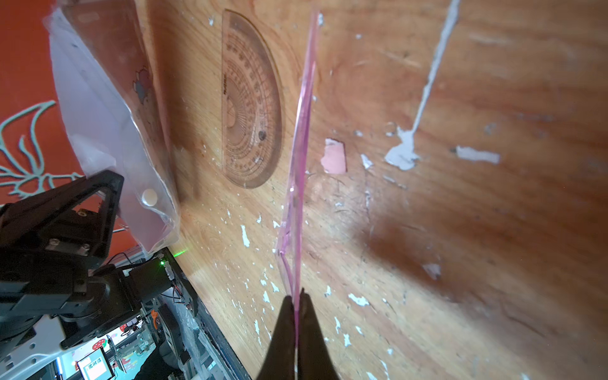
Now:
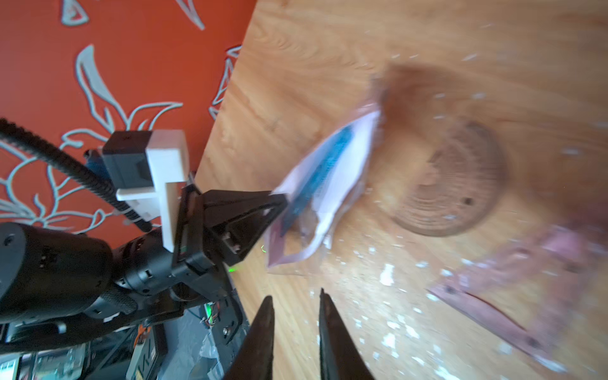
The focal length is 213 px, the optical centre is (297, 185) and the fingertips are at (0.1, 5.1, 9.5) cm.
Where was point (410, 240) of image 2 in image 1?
[245, 195]
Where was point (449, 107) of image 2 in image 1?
[212, 2]
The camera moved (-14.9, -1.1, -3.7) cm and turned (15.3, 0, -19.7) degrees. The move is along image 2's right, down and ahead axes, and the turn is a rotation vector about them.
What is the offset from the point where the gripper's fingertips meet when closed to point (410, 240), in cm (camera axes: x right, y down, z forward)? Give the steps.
In image 1: (245, 195)
Lens distortion: small
Corrected for the turn = (245, 195) rotated by (-15.3, 0, 19.7) degrees = (233, 234)
Shift in x = 233 - 410 = -177 px
Pixels from centre = 233 - 297 = -64 px
Depth = (focal length * move right - pixels from centre * move ahead) / shift = (213 * (-14.9) - (-64) * (-3.7)) / (-177) = (-3173.7 - 236.8) / (-177) = -3410.5 / (-177) = 19.3 cm
Right of the camera ≈ 10.3 cm
Down from the camera ≈ 4.6 cm
Offset = (right, down, depth) - fingertips = (10.3, 4.6, 19.3) - (0.1, 5.1, 9.5) = (10.2, -0.5, 9.8) cm
Would closing now pinch that exact spot? no
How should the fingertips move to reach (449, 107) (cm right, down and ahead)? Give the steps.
In image 1: (212, 2)
Lens distortion: small
Corrected for the turn = (212, 2) rotated by (-15.3, 0, 19.7) degrees = (273, 70)
Shift in x = 273 - 449 = -176 px
Pixels from centre = 273 - 297 = -24 px
Depth = (focal length * move right - pixels from centre * move ahead) / shift = (213 * (-14.9) - (-24) * (-3.7)) / (-176) = (-3173.7 - 88.8) / (-176) = -3262.5 / (-176) = 18.5 cm
Right of the camera ≈ 13.2 cm
Down from the camera ≈ -6.3 cm
Offset = (right, down, depth) - fingertips = (13.2, -6.3, 18.5) - (0.1, 5.1, 9.5) = (13.1, -11.4, 9.0) cm
Would closing now pinch that exact spot? no
